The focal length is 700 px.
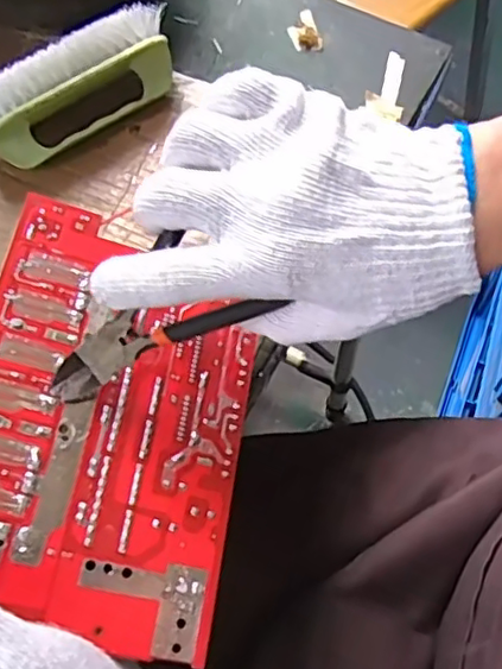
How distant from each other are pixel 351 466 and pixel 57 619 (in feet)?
0.879

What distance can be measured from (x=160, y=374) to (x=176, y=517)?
0.223 feet

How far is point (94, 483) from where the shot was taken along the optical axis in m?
0.310

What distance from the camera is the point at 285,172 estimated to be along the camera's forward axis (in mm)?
254

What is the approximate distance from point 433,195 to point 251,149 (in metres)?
0.070

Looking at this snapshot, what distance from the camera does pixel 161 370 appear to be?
34.0cm

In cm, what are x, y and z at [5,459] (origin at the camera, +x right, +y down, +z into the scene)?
(-10.5, 5.4, 30.1)

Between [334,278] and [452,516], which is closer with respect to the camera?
[334,278]

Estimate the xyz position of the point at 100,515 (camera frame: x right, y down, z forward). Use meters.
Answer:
(-0.066, 0.079, 0.306)

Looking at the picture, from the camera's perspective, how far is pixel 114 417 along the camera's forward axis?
32.3 centimetres

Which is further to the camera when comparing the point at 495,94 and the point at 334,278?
the point at 495,94

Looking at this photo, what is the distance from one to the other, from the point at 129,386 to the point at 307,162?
141 millimetres

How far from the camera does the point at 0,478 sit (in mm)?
297

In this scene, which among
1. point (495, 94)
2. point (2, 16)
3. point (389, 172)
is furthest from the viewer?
point (495, 94)

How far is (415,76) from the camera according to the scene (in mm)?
483

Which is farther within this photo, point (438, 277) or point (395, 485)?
point (395, 485)

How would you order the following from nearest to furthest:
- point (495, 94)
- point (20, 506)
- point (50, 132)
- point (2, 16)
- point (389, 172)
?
1. point (389, 172)
2. point (20, 506)
3. point (50, 132)
4. point (2, 16)
5. point (495, 94)

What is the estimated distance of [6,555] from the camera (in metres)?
0.287

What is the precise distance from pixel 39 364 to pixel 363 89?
0.957ft

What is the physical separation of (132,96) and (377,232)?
0.260 metres

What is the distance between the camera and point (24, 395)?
31.3 centimetres

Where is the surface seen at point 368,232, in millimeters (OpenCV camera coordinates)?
(43, -37, 254)

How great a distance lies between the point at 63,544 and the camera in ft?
0.971
